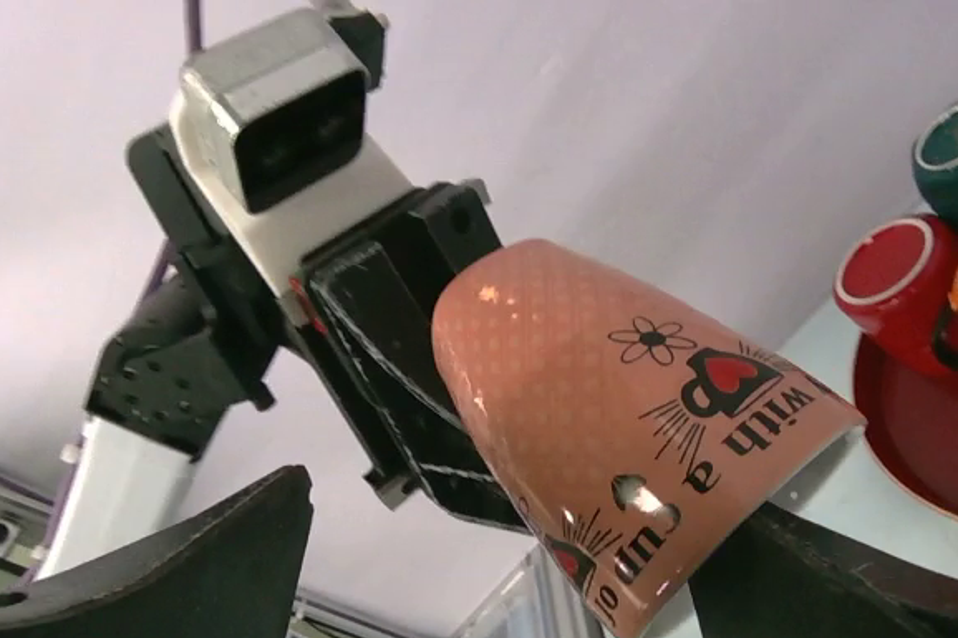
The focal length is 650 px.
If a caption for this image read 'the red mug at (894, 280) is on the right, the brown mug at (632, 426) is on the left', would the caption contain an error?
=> no
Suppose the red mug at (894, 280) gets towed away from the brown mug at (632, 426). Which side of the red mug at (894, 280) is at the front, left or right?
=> right
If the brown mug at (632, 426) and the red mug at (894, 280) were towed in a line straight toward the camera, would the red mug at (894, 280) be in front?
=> no
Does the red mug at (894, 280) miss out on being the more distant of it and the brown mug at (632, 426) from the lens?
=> no
